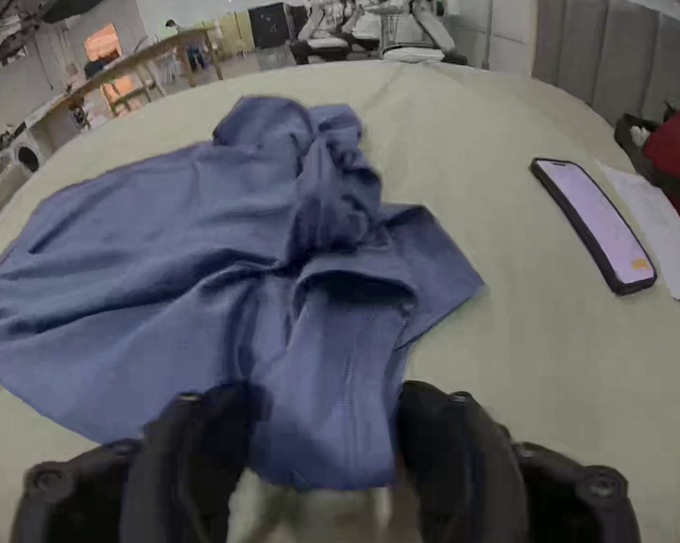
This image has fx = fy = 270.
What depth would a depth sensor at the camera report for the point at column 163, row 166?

The range from the camera to the point at column 163, row 166 is 0.241 m.

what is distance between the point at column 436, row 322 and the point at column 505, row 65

The distance separating the point at column 436, row 322 and the point at column 505, row 65 is roughly 3.099 m.

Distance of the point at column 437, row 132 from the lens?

From the lens, the point at column 437, row 132 is about 0.258 m away.

